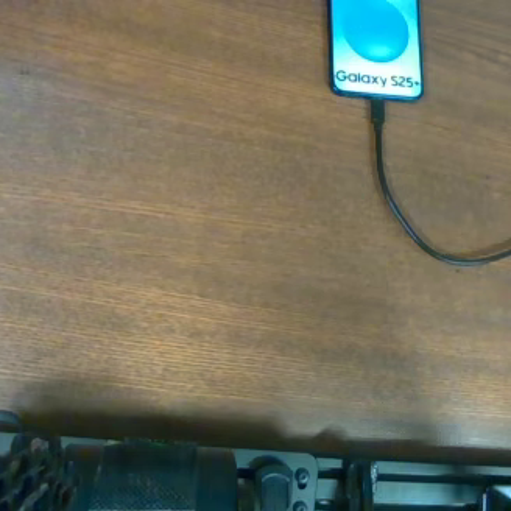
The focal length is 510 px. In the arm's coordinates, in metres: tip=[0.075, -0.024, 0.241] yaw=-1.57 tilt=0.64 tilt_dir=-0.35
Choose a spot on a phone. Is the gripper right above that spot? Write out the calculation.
Phone: at (376, 25)
Where the gripper would land: (213, 381)
Gap right in the picture ≈ 0.114 m
Gap up in the picture ≈ 0.276 m
Picture right, in the arm's axes = (cos(yaw), sin(yaw)) = (cos(-1.57), sin(-1.57)) = (0.001, -1.000)
Picture up, in the arm's axes = (-sin(yaw), cos(yaw)) = (1.000, 0.001)
Move = gap right · picture right + gap up · picture up = 0.114 · (0.001, -1.000) + 0.276 · (1.000, 0.001) = (0.276, -0.114) m
New position = tip + move = (0.075, -0.024) + (0.276, -0.114) = (0.351, -0.138) m
Distance to move = √(0.276² + (-0.114)²) = 0.299 m
Lined up (within 0.02 m)? 0.299 ≥ 0.02, so no
